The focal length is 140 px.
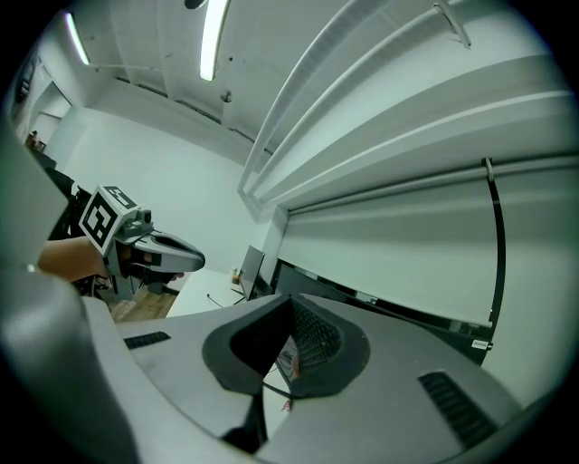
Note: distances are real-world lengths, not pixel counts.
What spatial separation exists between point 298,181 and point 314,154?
0.438 meters

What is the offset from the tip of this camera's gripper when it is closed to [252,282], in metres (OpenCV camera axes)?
(-0.257, 0.333, 0.819)

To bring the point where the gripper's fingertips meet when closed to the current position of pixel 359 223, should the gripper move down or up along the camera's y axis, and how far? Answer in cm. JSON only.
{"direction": "up", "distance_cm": 8.5}

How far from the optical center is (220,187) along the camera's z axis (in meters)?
2.198

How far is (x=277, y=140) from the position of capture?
255.0cm

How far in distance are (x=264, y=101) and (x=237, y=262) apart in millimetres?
2776

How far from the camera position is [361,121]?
0.590 metres

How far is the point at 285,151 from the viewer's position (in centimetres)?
105.3

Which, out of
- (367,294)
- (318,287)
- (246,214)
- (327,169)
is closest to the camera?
(318,287)

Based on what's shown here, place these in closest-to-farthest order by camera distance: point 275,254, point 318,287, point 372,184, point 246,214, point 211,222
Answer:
point 318,287 < point 372,184 < point 275,254 < point 211,222 < point 246,214

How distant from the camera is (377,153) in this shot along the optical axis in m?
0.583

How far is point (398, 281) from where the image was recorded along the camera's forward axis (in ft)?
1.639

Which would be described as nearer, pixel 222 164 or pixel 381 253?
pixel 381 253

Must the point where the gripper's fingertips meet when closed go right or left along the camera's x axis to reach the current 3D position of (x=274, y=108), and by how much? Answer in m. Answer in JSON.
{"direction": "left", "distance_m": 0.085}

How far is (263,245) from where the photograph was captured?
1.654 m

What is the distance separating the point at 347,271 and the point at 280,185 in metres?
1.267

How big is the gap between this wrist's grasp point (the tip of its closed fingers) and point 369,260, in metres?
0.724

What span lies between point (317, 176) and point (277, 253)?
105.8cm

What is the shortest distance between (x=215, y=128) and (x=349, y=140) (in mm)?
2746

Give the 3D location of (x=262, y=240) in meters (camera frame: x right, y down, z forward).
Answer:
(-0.343, 0.156, 1.723)

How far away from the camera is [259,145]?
106.0 centimetres

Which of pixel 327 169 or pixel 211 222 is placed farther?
pixel 211 222

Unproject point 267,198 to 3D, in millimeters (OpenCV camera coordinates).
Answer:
(-366, -496, 2193)

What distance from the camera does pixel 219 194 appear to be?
86.08 inches

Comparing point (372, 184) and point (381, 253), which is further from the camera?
point (372, 184)

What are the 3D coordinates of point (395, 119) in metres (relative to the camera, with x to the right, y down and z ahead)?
(0.524, -0.539, 0.465)

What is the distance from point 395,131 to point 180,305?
1.579 metres
